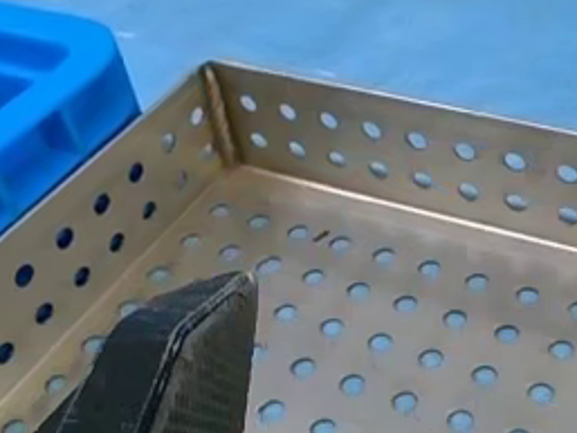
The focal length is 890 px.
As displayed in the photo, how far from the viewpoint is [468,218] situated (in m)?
0.25

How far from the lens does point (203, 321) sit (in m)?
0.09

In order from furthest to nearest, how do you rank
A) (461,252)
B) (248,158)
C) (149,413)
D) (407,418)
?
(248,158), (461,252), (407,418), (149,413)

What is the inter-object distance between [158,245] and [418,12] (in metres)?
0.14

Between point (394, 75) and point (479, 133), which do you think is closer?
point (479, 133)

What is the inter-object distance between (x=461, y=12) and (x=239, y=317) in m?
0.27

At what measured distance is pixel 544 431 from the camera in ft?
0.64

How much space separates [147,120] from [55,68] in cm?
3.2

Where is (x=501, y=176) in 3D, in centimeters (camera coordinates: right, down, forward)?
(5.8, -1.1, 23.6)

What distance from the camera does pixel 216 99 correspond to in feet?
0.91

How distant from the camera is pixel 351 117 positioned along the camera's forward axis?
0.26 metres

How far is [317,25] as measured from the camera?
0.35m

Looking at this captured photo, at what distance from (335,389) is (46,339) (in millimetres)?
79

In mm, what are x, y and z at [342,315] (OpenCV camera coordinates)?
(15, 26, 232)

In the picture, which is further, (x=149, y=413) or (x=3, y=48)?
(x=3, y=48)

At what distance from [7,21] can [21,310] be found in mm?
93

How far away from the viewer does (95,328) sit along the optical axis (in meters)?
0.25

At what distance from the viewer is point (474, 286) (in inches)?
9.09

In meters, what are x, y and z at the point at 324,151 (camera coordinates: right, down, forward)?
(0.011, -0.019, 0.267)

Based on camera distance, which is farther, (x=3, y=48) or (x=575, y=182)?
(x=3, y=48)

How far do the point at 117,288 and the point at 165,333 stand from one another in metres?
0.18

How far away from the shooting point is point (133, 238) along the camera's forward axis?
26.1cm

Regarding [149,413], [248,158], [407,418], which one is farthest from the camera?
[248,158]
